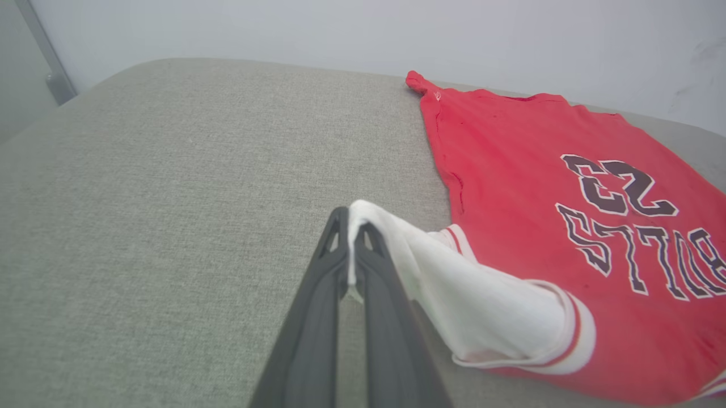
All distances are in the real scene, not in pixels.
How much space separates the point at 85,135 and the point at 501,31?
2.222ft

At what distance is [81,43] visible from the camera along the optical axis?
572 mm

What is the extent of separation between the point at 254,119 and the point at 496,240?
0.249 metres

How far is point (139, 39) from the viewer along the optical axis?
0.567 metres

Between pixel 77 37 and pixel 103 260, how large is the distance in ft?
2.374

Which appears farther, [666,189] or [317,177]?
[666,189]

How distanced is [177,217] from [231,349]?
0.330 feet

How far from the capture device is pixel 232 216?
0.645ft

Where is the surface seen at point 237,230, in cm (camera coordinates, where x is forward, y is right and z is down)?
(19.0, -8.6, 2.5)

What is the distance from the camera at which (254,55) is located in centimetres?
58.6

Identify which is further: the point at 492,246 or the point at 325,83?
the point at 325,83

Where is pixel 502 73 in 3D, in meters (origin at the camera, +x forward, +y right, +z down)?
(0.608, 0.308, -0.269)

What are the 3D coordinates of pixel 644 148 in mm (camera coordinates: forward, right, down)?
(343, 362, -59)

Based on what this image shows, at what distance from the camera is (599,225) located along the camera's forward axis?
0.752ft

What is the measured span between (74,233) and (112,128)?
13.4 centimetres

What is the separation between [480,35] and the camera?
21.93 inches

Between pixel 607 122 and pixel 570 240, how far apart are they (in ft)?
0.968

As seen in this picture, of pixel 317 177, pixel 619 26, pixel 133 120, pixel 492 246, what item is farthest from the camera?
pixel 619 26

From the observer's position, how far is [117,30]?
1.825 ft

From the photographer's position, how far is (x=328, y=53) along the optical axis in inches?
22.91

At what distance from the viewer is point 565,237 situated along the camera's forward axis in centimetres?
21.3

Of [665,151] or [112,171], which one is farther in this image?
[665,151]

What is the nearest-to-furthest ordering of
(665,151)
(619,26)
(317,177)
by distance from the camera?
1. (317,177)
2. (665,151)
3. (619,26)
